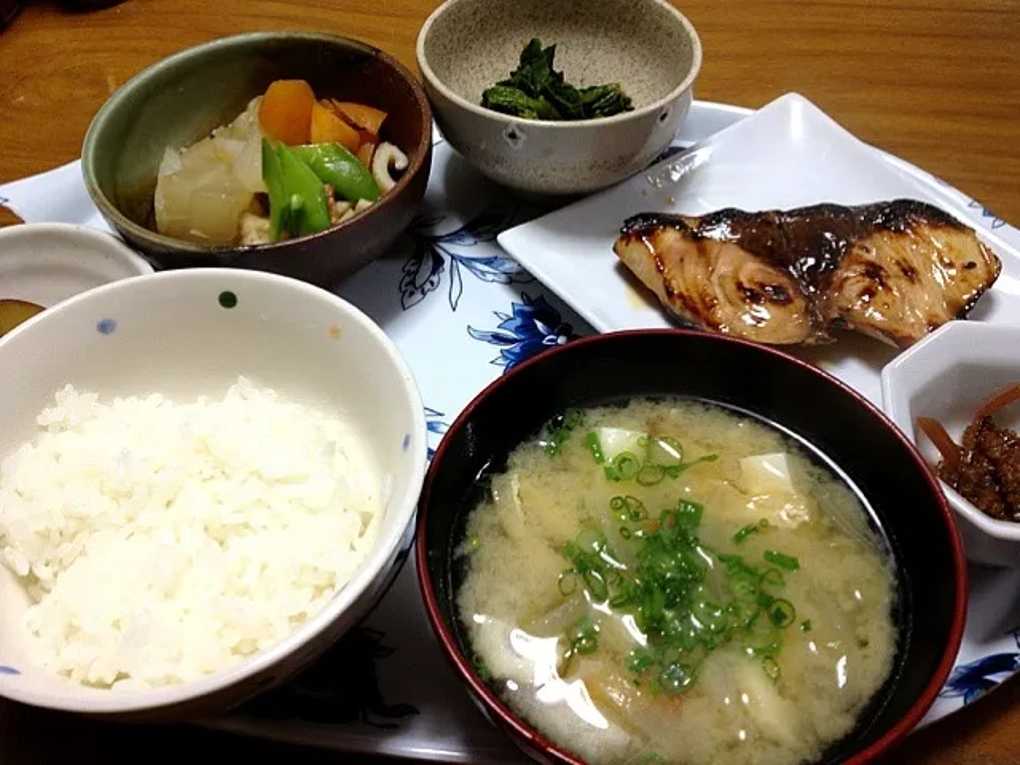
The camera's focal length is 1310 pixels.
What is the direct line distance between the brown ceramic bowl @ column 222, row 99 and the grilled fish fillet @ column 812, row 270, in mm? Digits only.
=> 216
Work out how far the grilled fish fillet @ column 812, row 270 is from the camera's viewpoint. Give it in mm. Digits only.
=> 433
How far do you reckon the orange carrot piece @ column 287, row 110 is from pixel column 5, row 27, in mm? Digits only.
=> 213
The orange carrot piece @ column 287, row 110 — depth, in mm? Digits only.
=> 452
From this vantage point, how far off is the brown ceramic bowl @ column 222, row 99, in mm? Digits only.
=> 468
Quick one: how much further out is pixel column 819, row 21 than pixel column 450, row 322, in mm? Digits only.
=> 147
